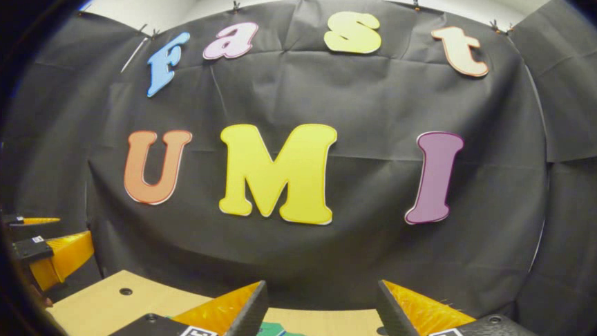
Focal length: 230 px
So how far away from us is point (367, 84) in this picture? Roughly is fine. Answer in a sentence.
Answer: In camera coordinates, point (367, 84) has a depth of 0.66 metres.
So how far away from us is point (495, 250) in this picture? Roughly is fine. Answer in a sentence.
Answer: In camera coordinates, point (495, 250) has a depth of 0.45 metres.
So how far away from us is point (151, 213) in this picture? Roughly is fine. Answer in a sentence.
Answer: In camera coordinates, point (151, 213) has a depth of 0.67 metres.
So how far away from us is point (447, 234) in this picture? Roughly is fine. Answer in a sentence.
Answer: In camera coordinates, point (447, 234) has a depth of 0.54 metres.
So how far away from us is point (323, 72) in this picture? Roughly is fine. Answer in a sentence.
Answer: In camera coordinates, point (323, 72) has a depth of 0.70 metres.
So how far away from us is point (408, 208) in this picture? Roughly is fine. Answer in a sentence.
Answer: In camera coordinates, point (408, 208) has a depth of 0.57 metres.
